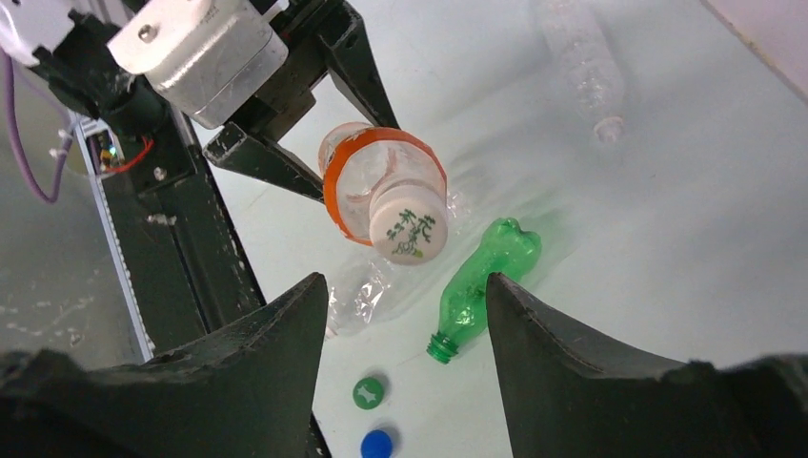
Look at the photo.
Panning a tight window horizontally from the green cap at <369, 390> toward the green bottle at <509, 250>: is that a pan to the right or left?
Right.

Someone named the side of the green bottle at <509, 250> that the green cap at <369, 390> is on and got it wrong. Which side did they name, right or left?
Right.

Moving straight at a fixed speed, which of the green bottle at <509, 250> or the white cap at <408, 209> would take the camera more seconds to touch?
The green bottle.

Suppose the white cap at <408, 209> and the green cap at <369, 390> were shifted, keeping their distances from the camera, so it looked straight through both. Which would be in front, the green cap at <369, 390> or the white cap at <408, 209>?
The white cap.

